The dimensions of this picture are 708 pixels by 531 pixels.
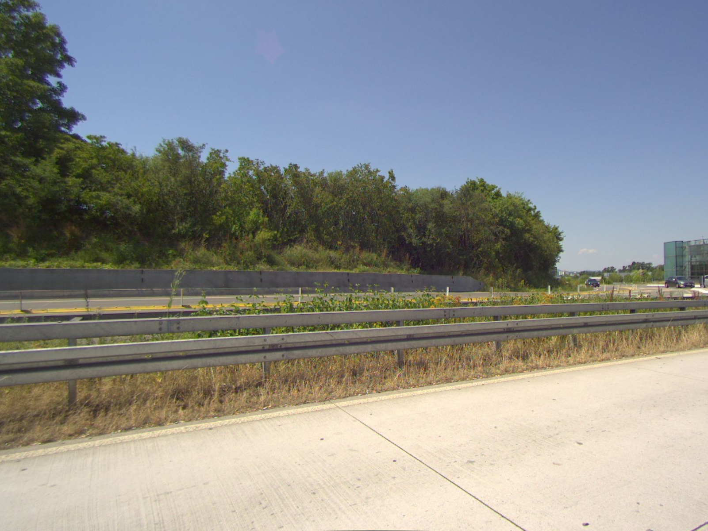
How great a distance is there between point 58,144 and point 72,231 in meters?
4.38

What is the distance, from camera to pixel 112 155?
2115cm

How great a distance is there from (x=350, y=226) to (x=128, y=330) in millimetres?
23284

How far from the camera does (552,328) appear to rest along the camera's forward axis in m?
7.55

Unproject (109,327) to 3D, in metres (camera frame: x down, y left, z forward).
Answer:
(0.62, 2.54, 4.70)

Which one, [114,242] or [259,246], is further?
[259,246]

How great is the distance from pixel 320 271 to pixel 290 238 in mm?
3181

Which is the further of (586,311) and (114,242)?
(114,242)

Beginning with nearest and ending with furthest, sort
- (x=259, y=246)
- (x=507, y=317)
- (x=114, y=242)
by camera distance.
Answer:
(x=507, y=317) < (x=114, y=242) < (x=259, y=246)

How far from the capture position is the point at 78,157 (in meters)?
19.5

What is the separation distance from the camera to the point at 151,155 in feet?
76.7

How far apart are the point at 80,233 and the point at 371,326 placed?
18.4m

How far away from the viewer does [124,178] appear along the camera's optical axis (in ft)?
65.5

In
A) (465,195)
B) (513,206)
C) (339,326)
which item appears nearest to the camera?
(339,326)

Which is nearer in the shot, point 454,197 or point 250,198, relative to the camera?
point 250,198

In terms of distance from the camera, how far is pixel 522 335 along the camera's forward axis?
7.59 meters

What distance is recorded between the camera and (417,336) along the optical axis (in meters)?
6.25

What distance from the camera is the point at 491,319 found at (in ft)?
22.6

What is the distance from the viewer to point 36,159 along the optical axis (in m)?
18.8

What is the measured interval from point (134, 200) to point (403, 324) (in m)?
16.6

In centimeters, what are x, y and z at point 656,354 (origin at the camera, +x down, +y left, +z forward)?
(154, -545, 756)

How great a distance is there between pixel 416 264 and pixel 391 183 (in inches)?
209

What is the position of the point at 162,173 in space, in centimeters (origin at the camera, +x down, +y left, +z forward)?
(-437, 946, 2223)
